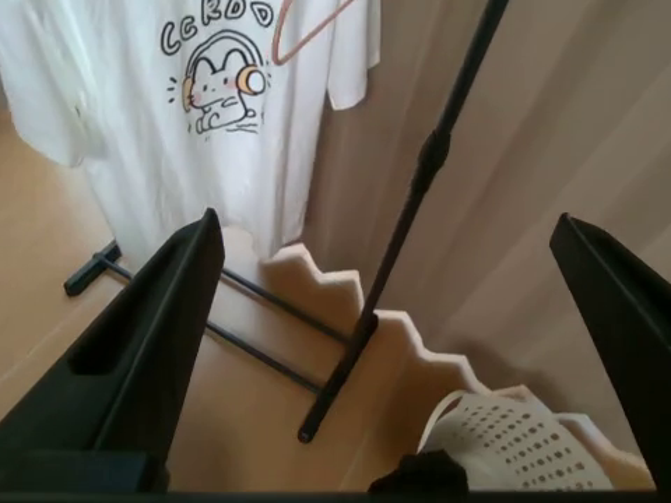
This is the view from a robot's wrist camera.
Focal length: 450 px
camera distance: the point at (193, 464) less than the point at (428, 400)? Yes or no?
yes
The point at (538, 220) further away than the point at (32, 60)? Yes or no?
yes
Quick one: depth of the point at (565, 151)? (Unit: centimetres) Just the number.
70.3
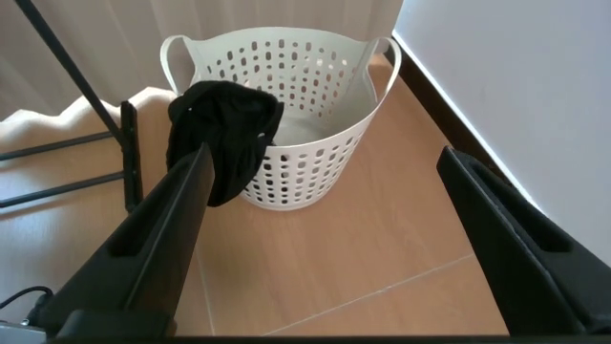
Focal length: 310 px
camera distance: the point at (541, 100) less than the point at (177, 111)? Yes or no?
no
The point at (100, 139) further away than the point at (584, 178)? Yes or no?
yes
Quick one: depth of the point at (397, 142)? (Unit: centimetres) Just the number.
101.3
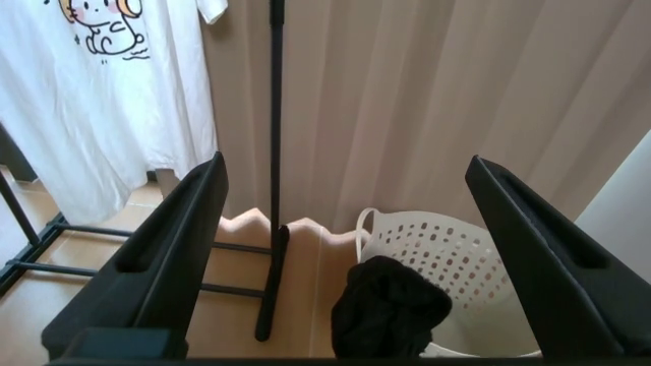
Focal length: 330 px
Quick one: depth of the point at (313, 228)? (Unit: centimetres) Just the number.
124.7
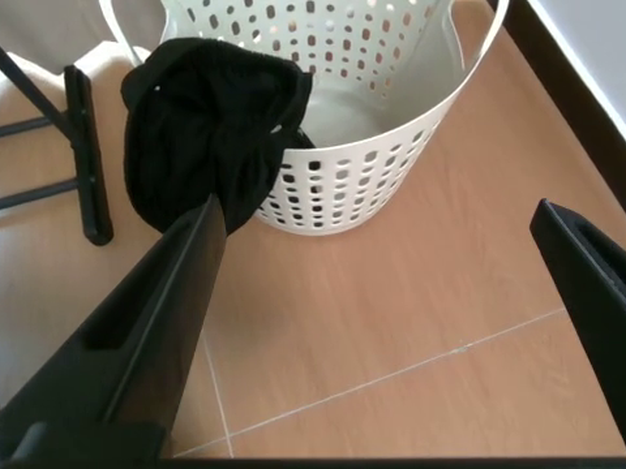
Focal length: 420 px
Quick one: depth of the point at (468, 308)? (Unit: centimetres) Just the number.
72.8
